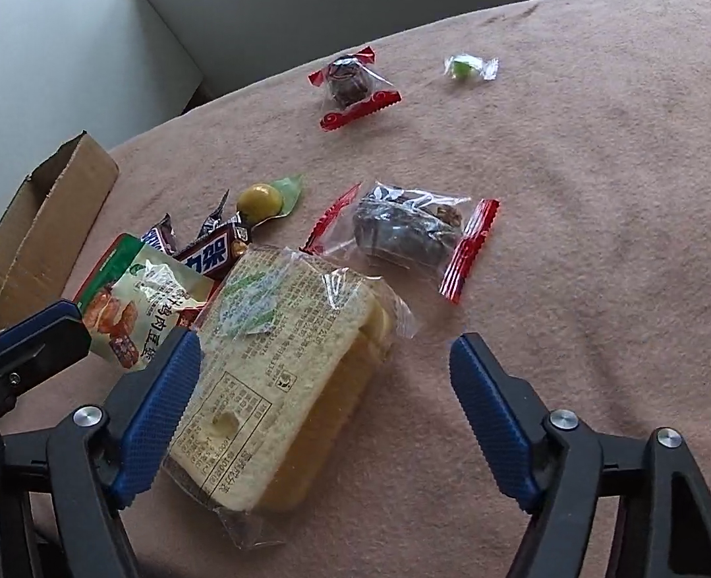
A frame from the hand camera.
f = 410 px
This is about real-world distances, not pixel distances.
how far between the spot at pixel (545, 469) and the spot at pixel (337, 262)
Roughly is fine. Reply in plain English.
Somewhere around 0.14 m.
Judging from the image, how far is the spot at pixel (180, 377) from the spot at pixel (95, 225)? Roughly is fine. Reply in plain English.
0.35 m or so.
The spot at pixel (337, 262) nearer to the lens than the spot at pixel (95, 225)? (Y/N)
Y
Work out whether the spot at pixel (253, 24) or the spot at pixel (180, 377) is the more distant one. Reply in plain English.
The spot at pixel (253, 24) is the more distant one.
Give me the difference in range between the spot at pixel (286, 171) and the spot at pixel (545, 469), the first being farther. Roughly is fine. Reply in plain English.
Around 0.20 m, I think.
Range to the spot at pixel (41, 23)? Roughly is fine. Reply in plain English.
About 0.41 m from the camera.
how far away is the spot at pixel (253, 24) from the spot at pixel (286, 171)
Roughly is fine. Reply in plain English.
Roughly 0.65 m in a straight line.
